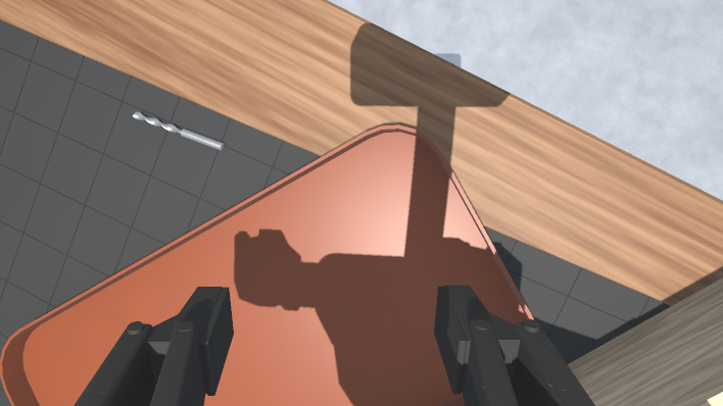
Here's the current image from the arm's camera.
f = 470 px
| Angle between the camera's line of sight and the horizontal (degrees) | 82 |
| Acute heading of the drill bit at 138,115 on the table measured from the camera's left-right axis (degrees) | 20 |
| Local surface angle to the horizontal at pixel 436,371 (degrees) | 0 |
